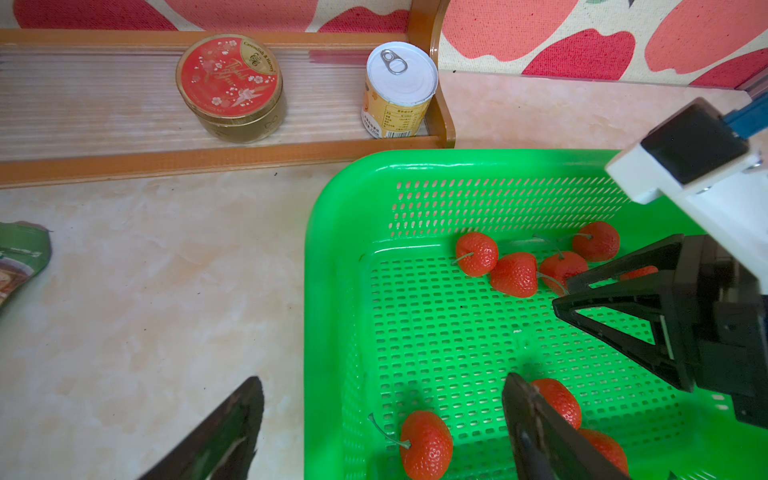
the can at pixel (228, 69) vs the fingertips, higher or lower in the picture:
higher
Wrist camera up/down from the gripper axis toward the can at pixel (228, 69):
up
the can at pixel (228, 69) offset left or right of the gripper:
15.2 centimeters left
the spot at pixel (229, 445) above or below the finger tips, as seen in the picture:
below
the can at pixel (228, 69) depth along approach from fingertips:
25.0 centimeters
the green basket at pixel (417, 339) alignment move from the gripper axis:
3.3 centimeters right, then 9.5 centimeters down
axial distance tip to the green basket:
11.1 centimeters
